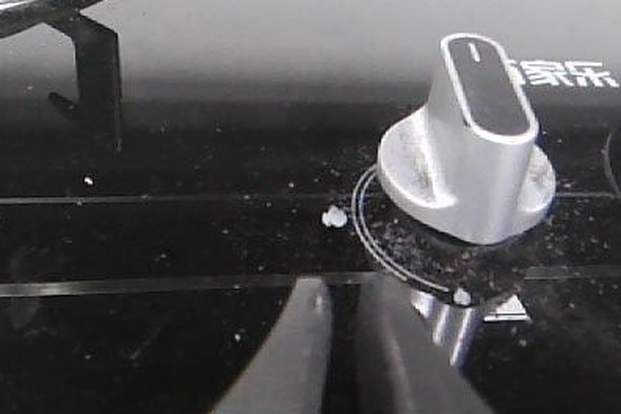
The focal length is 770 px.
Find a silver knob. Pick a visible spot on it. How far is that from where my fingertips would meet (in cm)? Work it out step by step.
Where the fingertips would meet: pixel (346, 334), depth ~ 11.6 cm
Silver knob: pixel (464, 148), depth ~ 16.6 cm
Ahead = object depth - fingertip depth = 16.6 - 11.6 = 5.0 cm
Right of the fingertips ~ 2.5 cm
Down from the fingertips ~ -2.6 cm
Distance = sqrt(ahead**2 + right**2 + down**2) = sqrt(5.0**2 + 2.5**2 + (-2.6)**2) = 6.2 cm
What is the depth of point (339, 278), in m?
0.175
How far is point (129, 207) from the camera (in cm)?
18.7
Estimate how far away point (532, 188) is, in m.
0.178
